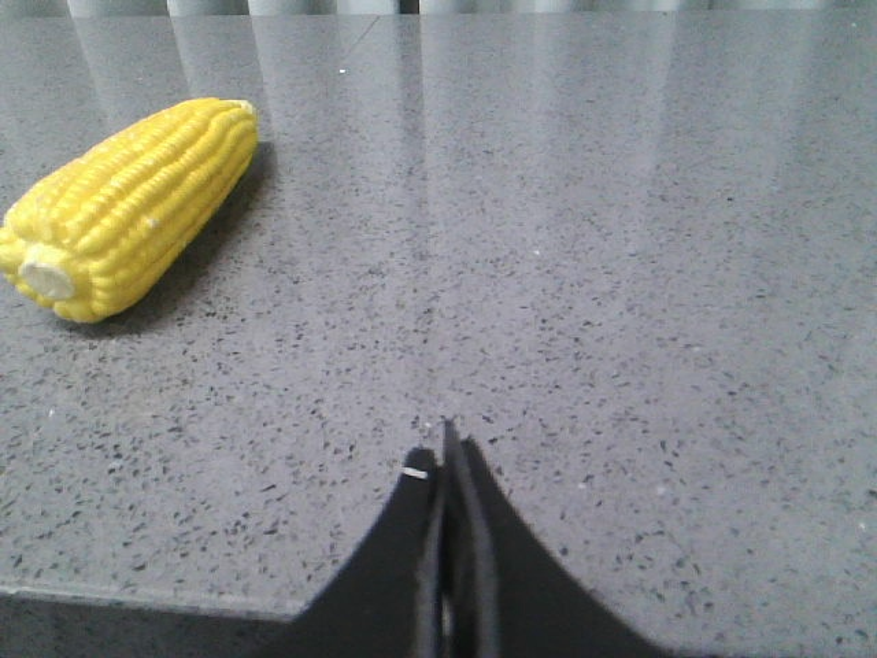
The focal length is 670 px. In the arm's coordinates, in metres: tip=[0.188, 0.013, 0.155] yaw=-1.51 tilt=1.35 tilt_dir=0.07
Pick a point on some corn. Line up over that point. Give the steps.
Corn: at (99, 229)
Going straight down, the gripper lands at: (465, 651)
Offset right in the image ≈ -0.113 m
Offset up in the image ≈ 0.119 m
Image right, in the arm's axes = (cos(yaw), sin(yaw)) = (cos(-1.51), sin(-1.51)) = (0.061, -0.998)
Image up, in the arm's axes = (-sin(yaw), cos(yaw)) = (0.998, 0.061)
Move = offset right · image right + offset up · image up = -0.113 · (0.061, -0.998) + 0.119 · (0.998, 0.061) = (0.112, 0.120) m
Goal = tip + move = (0.188, 0.013) + (0.112, 0.120) = (0.300, 0.133) m
Distance to move = √(0.112² + 0.120²) = 0.164 m
Already lined up (within 0.02 m)? 0.164 ≥ 0.02, so no
